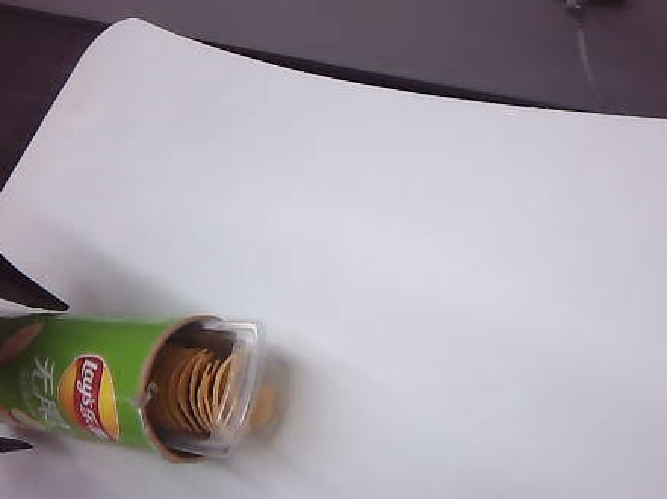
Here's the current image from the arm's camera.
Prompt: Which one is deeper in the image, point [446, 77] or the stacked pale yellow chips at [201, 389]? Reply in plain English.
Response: Seen from the camera, of the stacked pale yellow chips at [201, 389] and point [446, 77] the further one is point [446, 77].

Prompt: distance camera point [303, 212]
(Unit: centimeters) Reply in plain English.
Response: The depth of point [303, 212] is 40.1 cm.

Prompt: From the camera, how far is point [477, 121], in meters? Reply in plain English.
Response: The distance between the lens and point [477, 121] is 0.359 m.

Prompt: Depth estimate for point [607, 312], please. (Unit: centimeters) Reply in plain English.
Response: The distance from the camera to point [607, 312] is 28.0 cm.

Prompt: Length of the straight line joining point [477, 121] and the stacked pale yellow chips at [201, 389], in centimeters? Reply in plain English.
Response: The direct distance between point [477, 121] and the stacked pale yellow chips at [201, 389] works out to 19.3 cm.

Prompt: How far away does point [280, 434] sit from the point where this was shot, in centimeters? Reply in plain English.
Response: In camera coordinates, point [280, 434] has a depth of 34.4 cm.

